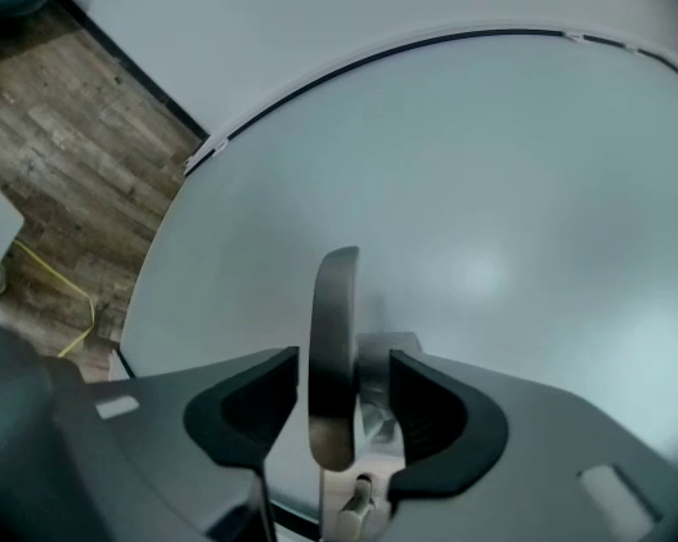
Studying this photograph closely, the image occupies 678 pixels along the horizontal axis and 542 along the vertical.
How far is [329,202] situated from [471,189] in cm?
16.6

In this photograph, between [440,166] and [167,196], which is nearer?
[440,166]

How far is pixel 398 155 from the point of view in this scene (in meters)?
0.218

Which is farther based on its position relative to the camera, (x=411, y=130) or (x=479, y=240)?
(x=411, y=130)

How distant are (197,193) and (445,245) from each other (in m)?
0.737

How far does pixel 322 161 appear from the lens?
28.3 centimetres

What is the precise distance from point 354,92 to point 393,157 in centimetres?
28.3

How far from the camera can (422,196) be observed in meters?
0.187

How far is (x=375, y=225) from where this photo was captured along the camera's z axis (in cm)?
20.1

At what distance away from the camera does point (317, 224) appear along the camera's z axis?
0.787 feet

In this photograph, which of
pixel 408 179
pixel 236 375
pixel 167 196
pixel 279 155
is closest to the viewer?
pixel 236 375

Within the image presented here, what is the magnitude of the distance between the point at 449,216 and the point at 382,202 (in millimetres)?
74

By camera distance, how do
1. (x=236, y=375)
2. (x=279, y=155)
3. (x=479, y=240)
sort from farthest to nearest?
(x=279, y=155), (x=479, y=240), (x=236, y=375)

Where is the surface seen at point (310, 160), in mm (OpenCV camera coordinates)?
(-49, -188, 299)

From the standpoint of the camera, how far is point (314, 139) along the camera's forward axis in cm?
32.1

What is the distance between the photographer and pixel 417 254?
17.2 centimetres

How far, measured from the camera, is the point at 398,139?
0.745 ft

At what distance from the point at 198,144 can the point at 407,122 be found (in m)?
1.094

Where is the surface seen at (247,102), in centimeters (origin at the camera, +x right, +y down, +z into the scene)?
(-37.7, -67.7, 58.6)

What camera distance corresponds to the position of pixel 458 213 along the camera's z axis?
16.4 cm

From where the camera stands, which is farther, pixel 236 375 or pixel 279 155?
pixel 279 155

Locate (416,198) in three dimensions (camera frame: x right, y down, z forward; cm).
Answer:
(8.2, -7.6, 18.9)

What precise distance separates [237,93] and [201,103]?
0.234 metres
